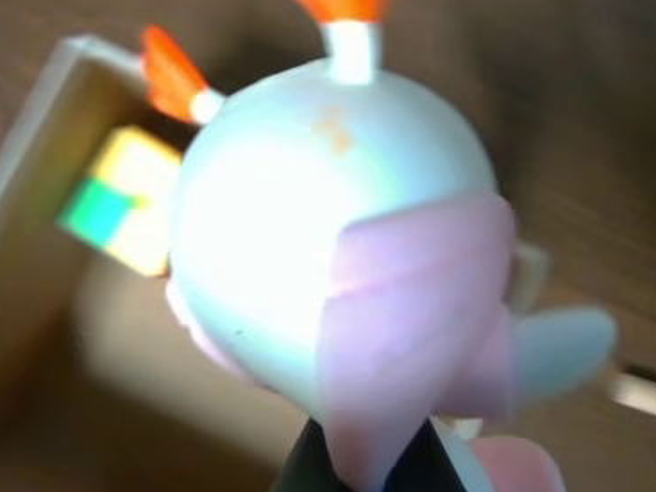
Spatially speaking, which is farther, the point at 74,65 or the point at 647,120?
the point at 647,120

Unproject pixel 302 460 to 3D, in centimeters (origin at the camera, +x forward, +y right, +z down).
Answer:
(7.2, -0.3, 2.6)

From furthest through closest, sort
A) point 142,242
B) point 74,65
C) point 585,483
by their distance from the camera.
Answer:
point 585,483
point 142,242
point 74,65

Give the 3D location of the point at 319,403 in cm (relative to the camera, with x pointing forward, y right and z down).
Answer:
(7.1, -0.1, 1.9)

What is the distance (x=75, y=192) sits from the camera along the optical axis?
26.0 cm

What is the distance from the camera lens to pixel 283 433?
0.983ft

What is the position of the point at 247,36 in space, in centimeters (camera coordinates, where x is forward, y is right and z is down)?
(31.2, -4.3, -11.4)

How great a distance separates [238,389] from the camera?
0.302 metres

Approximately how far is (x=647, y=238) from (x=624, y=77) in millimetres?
89

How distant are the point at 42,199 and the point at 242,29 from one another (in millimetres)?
140

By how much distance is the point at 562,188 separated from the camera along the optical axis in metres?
0.301

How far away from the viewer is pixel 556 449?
11.58 inches

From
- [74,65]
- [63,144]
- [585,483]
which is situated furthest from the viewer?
[585,483]

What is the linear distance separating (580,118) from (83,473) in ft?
1.037

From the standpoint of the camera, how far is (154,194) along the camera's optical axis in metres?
0.259

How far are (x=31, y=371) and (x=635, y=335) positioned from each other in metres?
0.311

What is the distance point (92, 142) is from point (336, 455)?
0.219 meters

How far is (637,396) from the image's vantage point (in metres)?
0.282

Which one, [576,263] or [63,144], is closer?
[63,144]

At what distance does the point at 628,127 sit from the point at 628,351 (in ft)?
0.392

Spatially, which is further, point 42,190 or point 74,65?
point 42,190

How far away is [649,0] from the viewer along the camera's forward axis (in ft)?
1.000

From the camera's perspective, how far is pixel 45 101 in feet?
0.700
